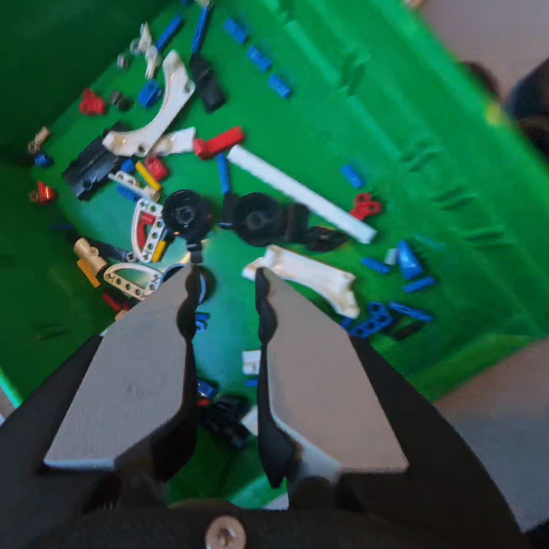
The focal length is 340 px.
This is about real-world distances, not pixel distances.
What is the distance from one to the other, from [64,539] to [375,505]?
49 mm

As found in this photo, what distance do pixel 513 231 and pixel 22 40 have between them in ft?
0.85

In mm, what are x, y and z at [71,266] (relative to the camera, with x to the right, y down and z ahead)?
(-142, -5, 218)

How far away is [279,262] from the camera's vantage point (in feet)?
0.73

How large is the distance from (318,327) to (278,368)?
21mm

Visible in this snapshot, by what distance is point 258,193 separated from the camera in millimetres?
207

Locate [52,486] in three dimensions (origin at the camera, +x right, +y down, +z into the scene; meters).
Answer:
(-0.039, 0.037, 0.052)

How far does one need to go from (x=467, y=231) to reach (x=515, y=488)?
175 millimetres

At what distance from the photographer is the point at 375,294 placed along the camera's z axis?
0.23 m

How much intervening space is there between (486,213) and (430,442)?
0.374ft

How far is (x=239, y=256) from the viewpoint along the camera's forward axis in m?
0.23

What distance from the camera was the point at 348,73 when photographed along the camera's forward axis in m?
0.17

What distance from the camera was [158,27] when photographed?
0.23m

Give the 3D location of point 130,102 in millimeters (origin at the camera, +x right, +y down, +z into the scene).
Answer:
(-100, -116, 229)

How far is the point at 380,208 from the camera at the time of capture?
223 millimetres

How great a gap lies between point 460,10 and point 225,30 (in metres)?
0.14

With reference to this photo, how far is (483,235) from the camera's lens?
16.3 cm

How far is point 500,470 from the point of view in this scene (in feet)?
0.74
